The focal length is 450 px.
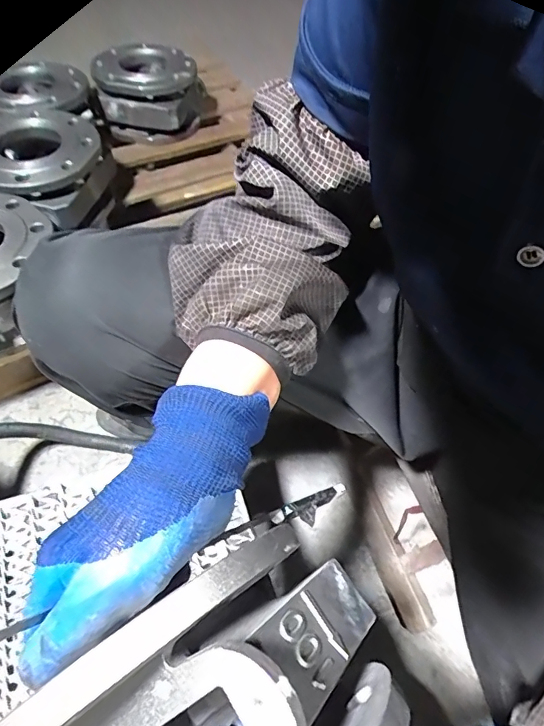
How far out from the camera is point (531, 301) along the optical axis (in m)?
0.208

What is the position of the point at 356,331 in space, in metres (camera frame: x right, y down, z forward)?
(0.067, -0.025, 0.350)

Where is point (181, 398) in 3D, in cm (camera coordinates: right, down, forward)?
(-4.5, 1.7, 22.0)

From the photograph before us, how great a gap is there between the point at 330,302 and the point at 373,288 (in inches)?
3.17

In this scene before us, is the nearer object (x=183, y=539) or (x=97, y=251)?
(x=183, y=539)

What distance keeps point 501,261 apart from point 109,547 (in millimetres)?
213

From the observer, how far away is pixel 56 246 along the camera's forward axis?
0.292m

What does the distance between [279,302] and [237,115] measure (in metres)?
1.014

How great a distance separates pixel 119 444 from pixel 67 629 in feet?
1.703

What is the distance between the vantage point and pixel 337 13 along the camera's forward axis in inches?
8.54

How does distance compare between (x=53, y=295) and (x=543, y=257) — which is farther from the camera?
(x=53, y=295)

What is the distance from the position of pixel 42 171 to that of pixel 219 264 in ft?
1.479

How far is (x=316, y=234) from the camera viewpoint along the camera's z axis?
274 mm

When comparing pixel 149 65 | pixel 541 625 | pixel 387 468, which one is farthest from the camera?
pixel 149 65

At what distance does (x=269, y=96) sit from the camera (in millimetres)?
266

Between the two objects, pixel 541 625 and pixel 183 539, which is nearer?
pixel 183 539

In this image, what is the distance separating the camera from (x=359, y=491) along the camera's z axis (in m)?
0.669

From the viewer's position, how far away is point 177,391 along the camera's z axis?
0.727 ft

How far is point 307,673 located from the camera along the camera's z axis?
216 millimetres

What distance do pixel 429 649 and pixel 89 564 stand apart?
54.5 centimetres

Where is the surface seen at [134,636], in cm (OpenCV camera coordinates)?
(-5.7, 11.3, 18.4)

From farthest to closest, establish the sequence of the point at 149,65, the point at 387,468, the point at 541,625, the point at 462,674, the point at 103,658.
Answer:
the point at 149,65, the point at 387,468, the point at 462,674, the point at 541,625, the point at 103,658

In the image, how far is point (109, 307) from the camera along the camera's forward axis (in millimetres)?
289
